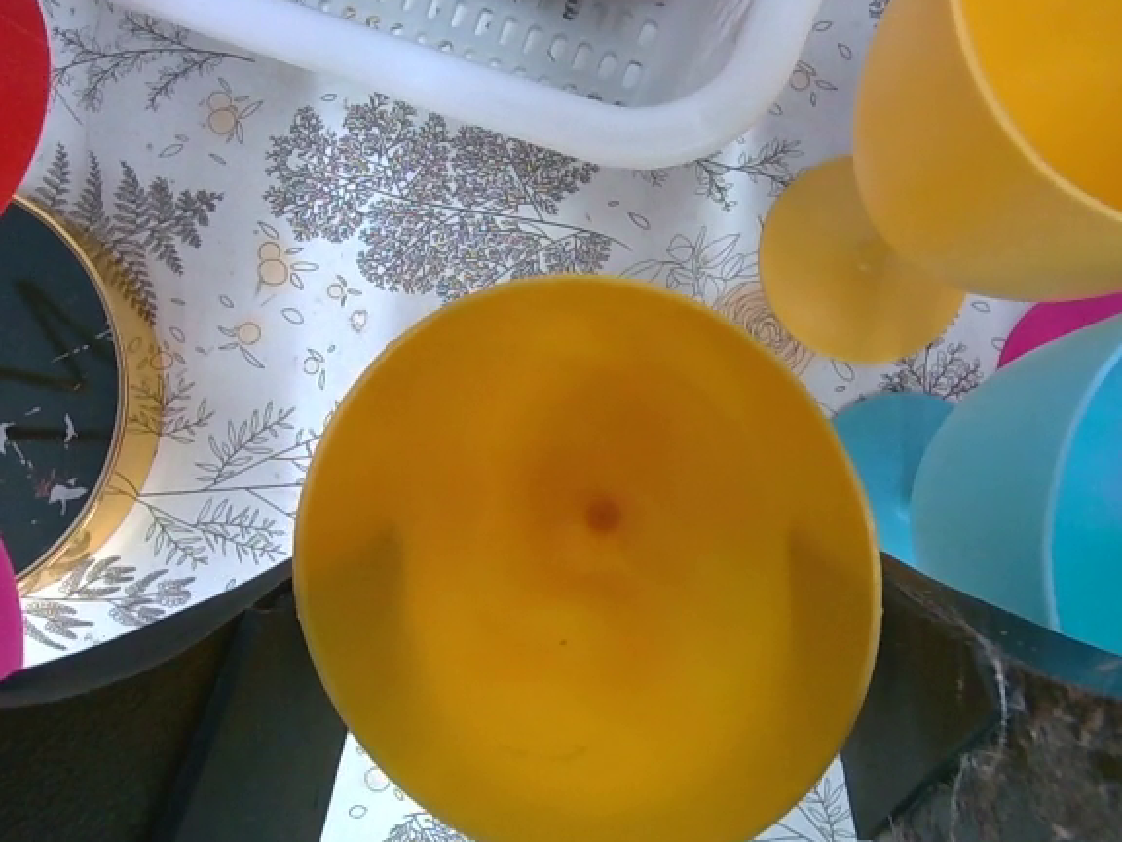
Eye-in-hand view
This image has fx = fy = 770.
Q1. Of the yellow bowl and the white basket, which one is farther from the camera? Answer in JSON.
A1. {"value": "white basket"}

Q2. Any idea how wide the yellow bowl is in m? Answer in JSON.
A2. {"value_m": 0.080}

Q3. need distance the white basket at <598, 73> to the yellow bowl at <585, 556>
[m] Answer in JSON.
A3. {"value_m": 0.196}

